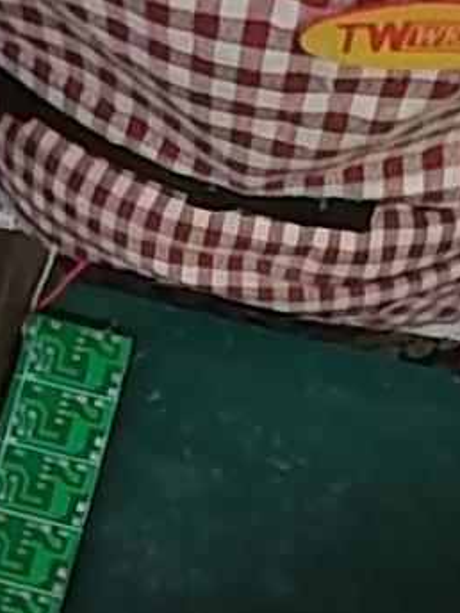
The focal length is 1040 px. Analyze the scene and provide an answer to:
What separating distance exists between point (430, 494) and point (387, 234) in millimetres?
92

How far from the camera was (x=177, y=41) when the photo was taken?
0.226 m

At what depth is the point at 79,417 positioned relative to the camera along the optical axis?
0.289 meters

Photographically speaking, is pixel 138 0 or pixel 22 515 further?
pixel 22 515

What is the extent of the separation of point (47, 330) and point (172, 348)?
0.039 meters

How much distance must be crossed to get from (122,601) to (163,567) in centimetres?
1.5

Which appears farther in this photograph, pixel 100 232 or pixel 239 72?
pixel 100 232

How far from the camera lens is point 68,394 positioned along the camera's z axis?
0.953 ft

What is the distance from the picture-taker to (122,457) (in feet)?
0.980

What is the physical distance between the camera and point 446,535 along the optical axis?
29.9cm

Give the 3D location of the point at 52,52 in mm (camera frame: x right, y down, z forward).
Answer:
(-46, -64, 276)

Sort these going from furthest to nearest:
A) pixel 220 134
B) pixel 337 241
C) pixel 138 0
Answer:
pixel 337 241
pixel 220 134
pixel 138 0

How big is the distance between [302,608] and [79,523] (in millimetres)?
68

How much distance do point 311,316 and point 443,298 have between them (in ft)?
0.159

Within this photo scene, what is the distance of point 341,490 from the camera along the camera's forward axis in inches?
11.79

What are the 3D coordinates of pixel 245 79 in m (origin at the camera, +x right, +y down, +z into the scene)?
(0.003, -0.047, 0.230)

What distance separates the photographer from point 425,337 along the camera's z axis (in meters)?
0.394

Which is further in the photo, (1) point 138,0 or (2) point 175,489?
(2) point 175,489

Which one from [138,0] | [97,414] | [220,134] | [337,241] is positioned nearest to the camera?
[138,0]

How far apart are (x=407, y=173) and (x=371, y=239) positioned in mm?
74

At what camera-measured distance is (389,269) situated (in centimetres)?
36.1

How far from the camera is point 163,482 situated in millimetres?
298

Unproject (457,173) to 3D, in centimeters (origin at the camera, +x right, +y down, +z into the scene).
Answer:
(5.8, -3.3, 28.0)
